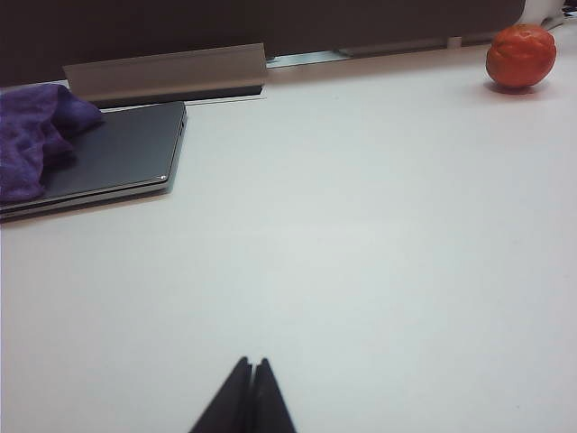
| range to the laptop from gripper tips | 42.5 cm |
